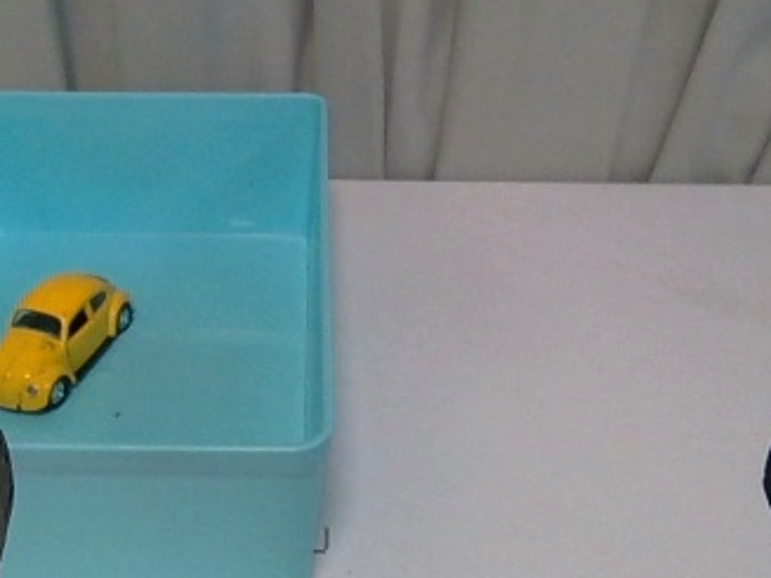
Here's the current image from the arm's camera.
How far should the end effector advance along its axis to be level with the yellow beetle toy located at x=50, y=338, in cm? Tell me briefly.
Still 29.5 cm.
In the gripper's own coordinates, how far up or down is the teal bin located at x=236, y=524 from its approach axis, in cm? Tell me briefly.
Move the gripper 18.6 cm down.
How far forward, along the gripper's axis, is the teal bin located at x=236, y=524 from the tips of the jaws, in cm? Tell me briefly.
Around 16.1 cm forward.
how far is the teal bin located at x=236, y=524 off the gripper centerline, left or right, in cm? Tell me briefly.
2.7 cm left, roughly.
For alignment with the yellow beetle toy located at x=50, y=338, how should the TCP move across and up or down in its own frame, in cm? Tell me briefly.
Go 12.4 cm left and 20.2 cm down.
